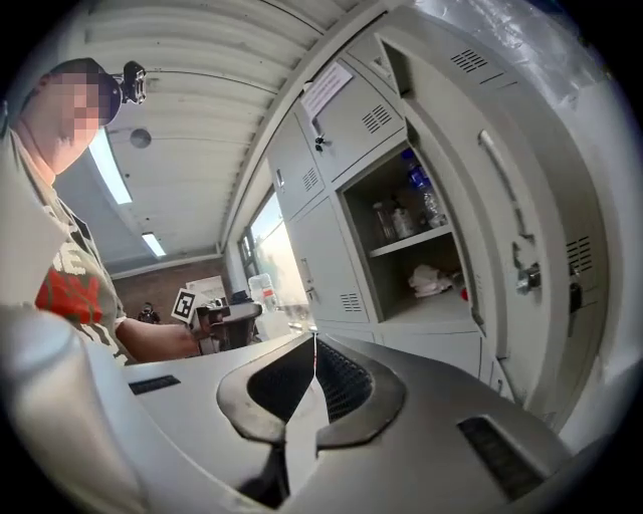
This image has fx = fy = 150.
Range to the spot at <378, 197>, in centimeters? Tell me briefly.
In camera coordinates, the spot at <378, 197> has a depth of 55.7 cm.
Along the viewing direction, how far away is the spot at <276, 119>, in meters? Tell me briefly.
The z-distance from the camera to the spot at <276, 119> is 1.197 m.
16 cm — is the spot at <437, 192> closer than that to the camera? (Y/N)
N
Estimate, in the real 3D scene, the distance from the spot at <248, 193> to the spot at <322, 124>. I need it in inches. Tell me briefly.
Taking depth into account, the spot at <248, 193> and the spot at <322, 124> are 82.5 in apart.
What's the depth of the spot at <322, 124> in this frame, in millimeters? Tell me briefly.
The estimated depth of the spot at <322, 124> from the camera is 417 mm.
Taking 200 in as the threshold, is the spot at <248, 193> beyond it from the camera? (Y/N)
N
